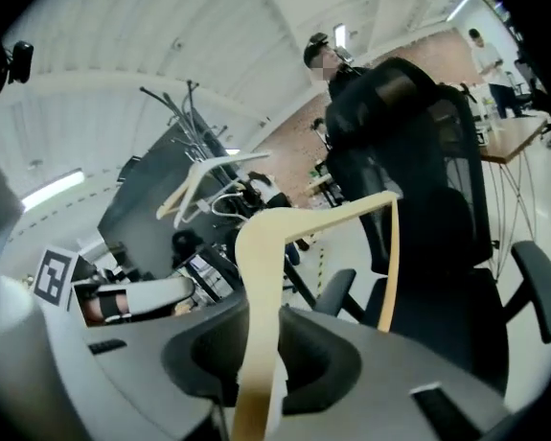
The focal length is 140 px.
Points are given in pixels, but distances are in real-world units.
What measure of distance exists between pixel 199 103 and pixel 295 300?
3.069 m

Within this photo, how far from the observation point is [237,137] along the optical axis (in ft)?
11.178

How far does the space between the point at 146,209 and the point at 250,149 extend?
12.122ft

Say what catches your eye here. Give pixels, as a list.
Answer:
- light wooden hanger (261, 273)

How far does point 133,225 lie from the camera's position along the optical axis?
731 mm

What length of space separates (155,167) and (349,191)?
1.032m

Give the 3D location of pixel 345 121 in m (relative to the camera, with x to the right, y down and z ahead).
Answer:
(0.220, -0.308, 0.383)

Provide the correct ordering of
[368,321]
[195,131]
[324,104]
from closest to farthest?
[368,321] < [195,131] < [324,104]

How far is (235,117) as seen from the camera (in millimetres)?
2655

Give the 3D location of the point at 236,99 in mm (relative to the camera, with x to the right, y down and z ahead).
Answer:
(-688, -2271, 2201)

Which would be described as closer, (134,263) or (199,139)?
(199,139)

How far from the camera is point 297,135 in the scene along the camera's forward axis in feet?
11.309

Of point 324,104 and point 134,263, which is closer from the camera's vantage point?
point 134,263

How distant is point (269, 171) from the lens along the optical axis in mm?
4000

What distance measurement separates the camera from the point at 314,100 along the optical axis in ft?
9.688

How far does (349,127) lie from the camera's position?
1.263ft

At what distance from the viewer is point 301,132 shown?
3.387m

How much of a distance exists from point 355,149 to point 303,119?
366.7 centimetres
